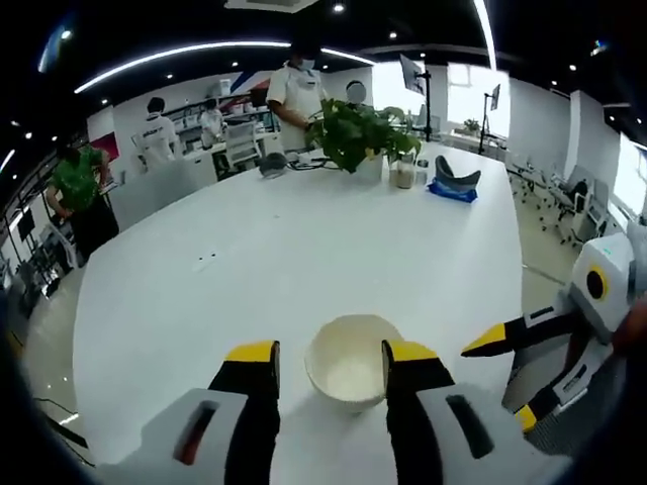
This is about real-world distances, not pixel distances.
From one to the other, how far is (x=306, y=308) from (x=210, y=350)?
170mm

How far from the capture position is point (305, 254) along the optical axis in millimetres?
436

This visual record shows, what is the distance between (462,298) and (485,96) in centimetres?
256.5

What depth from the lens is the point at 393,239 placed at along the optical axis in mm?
456

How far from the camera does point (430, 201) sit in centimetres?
60.3

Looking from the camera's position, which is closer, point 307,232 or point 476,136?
point 307,232

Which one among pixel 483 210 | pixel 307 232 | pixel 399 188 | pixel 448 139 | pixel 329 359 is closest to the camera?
pixel 329 359

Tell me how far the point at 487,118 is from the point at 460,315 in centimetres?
260.8

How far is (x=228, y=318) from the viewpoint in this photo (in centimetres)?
30.7

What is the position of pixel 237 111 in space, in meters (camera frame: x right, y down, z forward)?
(-1.877, -2.619, 3.420)

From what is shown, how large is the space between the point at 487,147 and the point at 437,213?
2.42m

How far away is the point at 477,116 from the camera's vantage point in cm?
275.0

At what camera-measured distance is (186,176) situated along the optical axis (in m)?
0.81

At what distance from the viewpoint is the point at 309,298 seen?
1.120ft

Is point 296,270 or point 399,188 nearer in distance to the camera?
point 296,270

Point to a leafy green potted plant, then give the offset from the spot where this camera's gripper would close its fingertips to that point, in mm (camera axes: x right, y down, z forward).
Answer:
(359, 131), offset (91, -384, 460)

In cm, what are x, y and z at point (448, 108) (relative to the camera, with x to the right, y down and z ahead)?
(229.0, -257.9, 307.2)

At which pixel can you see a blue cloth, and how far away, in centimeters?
(451, 187), 59.3 centimeters

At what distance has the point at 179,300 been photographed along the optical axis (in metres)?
0.33
